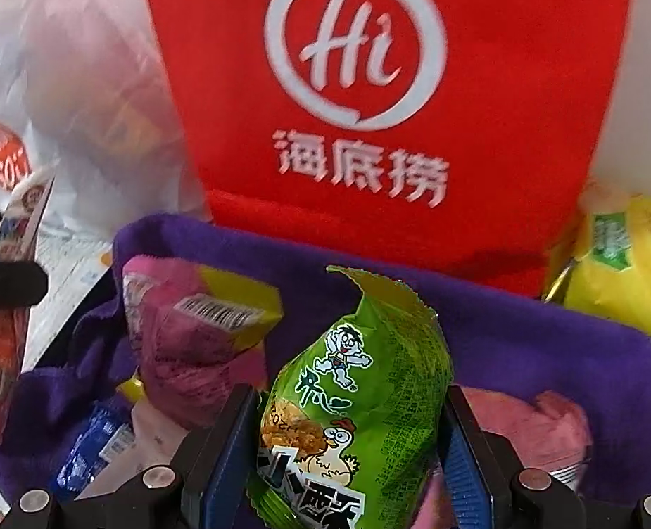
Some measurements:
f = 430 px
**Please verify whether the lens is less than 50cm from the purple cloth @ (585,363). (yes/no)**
Yes

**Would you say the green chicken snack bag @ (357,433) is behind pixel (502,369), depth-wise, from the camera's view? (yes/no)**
No

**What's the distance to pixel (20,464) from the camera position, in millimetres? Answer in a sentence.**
From the lens, pixel (20,464) is about 177mm away.

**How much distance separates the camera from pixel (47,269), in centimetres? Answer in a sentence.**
Along the camera's viewing axis, pixel (47,269) is 32.0cm out.

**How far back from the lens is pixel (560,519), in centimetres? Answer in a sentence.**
In camera coordinates, pixel (560,519) has a depth of 5.8cm.

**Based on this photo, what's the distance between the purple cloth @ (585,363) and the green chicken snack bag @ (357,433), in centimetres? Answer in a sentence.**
The real-world distance between the purple cloth @ (585,363) and the green chicken snack bag @ (357,433) is approximately 17.5cm.

